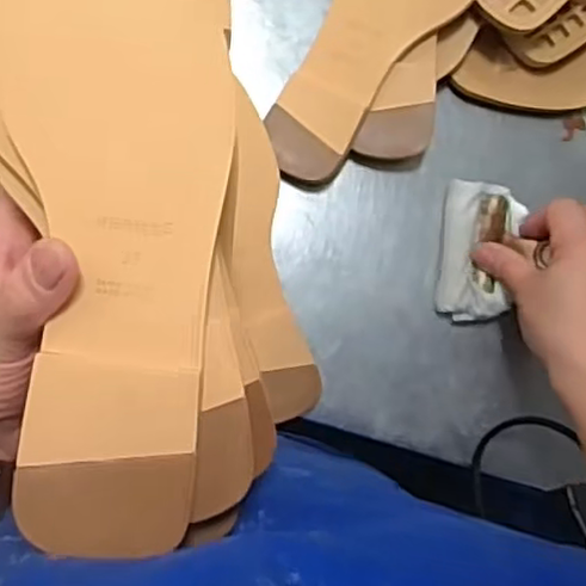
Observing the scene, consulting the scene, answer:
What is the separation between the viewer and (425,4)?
532mm

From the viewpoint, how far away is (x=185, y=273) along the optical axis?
0.910 ft

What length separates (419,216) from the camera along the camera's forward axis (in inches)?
22.66

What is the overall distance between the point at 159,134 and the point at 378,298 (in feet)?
1.037

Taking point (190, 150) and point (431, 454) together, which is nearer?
point (190, 150)

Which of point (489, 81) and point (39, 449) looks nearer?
point (39, 449)

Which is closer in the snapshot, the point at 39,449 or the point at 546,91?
the point at 39,449

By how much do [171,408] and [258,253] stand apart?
0.273 m

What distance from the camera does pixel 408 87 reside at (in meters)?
0.542

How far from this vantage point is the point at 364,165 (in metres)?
0.567

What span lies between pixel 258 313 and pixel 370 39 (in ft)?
0.680

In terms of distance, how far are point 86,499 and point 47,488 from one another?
0.014 meters

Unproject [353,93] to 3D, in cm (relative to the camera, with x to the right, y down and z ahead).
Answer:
(4.1, -14.1, 53.9)

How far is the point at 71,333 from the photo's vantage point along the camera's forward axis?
274mm

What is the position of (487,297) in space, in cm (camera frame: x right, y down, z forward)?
(12.9, 0.0, 55.8)

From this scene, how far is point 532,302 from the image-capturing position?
50.8 cm

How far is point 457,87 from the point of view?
0.571m

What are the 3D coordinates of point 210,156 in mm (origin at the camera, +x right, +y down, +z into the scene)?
(-30, -50, 275)

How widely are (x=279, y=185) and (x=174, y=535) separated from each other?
1.049 feet

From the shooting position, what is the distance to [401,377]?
56.7 cm

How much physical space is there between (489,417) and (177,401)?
0.352 m
